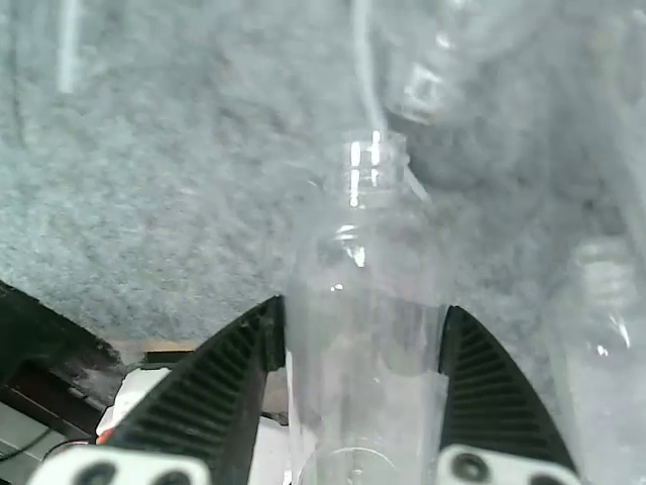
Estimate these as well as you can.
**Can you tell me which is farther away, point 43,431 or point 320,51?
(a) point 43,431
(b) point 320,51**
(a) point 43,431

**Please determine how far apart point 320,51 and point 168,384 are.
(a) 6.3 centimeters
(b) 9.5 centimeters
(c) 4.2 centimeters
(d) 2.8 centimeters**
(b) 9.5 centimeters

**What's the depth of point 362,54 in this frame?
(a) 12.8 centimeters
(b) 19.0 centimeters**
(a) 12.8 centimeters

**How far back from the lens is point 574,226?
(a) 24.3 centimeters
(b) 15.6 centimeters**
(b) 15.6 centimeters

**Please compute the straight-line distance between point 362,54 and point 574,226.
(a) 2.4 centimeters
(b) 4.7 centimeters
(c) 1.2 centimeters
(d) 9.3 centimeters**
(d) 9.3 centimeters

